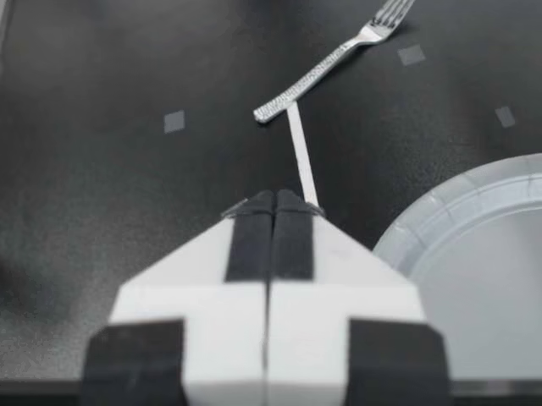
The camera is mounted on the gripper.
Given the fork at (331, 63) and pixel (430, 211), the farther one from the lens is the fork at (331, 63).
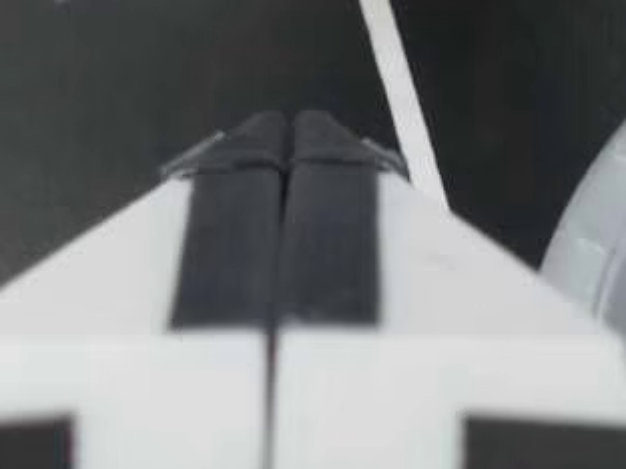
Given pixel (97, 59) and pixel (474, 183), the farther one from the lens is pixel (97, 59).
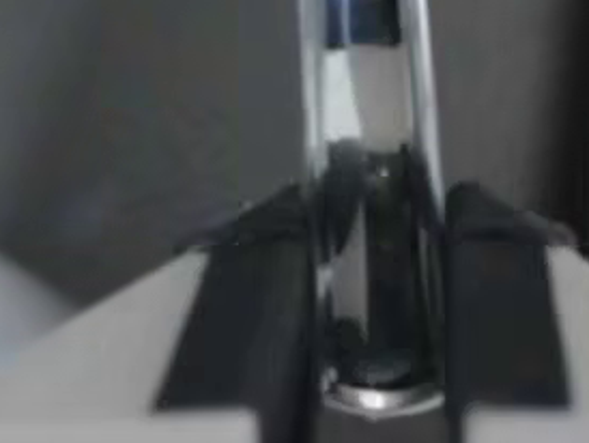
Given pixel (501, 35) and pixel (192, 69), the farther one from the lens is pixel (501, 35).
